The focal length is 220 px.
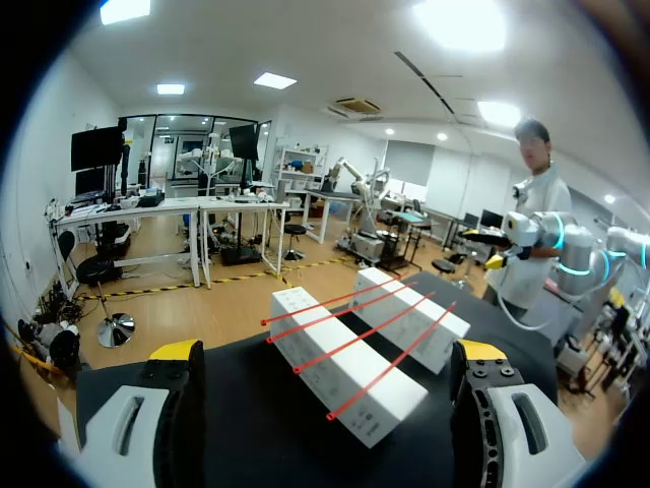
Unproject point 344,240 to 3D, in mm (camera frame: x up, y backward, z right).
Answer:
(162, -3239, 226)

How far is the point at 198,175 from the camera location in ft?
8.133

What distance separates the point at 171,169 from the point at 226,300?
4.432 m

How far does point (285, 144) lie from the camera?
4.366 m

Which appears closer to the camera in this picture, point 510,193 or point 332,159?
point 510,193

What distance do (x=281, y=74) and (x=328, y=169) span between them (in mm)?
2941

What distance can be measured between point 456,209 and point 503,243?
5068 mm

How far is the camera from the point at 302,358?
11.99 inches

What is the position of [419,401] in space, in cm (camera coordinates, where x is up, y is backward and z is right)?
(-17.5, -19.1, 10.6)

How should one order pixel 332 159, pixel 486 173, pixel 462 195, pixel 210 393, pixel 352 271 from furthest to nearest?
pixel 332 159 → pixel 462 195 → pixel 486 173 → pixel 352 271 → pixel 210 393

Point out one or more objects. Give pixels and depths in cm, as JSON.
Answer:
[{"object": "strips", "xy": [358, 338], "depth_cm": 29.1}]

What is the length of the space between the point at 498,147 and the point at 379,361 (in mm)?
4771

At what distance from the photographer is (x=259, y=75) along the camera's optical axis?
96.87 inches

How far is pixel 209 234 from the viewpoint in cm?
254.5

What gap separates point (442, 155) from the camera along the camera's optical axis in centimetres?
463.2

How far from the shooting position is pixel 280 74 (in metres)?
2.449

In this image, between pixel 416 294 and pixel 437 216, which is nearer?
pixel 416 294

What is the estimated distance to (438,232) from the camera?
16.029 feet
